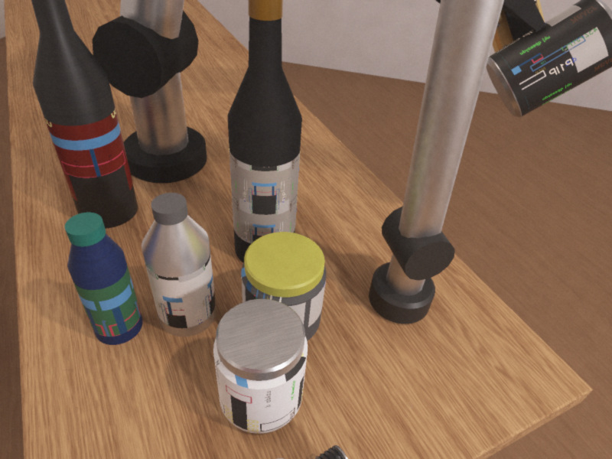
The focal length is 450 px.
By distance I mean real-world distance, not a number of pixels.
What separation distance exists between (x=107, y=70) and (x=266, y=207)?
0.289 meters

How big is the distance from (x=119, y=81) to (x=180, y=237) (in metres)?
0.297

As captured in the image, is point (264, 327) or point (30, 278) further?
point (30, 278)

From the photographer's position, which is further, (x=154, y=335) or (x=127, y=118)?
(x=127, y=118)

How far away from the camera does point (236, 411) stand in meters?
0.385

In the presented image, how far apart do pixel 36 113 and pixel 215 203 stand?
41.9 centimetres

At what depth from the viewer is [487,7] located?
0.297 metres

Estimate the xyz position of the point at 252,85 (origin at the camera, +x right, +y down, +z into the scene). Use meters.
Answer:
(-0.050, -0.135, 0.424)

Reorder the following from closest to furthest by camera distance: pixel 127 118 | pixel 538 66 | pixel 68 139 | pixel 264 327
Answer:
pixel 264 327 < pixel 538 66 < pixel 68 139 < pixel 127 118

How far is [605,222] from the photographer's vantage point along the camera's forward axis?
2.114 metres

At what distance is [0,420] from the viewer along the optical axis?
1262 millimetres

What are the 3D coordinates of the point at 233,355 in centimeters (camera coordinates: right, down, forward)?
(-5.6, 9.7, 35.0)

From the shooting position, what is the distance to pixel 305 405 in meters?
0.431

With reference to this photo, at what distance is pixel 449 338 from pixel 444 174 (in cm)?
20.5

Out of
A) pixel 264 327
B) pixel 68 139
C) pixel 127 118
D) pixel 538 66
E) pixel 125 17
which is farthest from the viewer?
pixel 127 118

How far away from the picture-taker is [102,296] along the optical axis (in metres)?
0.416

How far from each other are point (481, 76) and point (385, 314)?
270 millimetres

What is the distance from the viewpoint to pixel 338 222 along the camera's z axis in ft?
2.078

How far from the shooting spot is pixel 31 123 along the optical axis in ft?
2.556

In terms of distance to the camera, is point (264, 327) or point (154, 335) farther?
point (154, 335)

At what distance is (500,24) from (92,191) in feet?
1.704

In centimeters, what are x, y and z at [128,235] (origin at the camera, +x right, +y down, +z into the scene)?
(-23.1, 0.7, 58.8)

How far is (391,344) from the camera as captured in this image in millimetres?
488
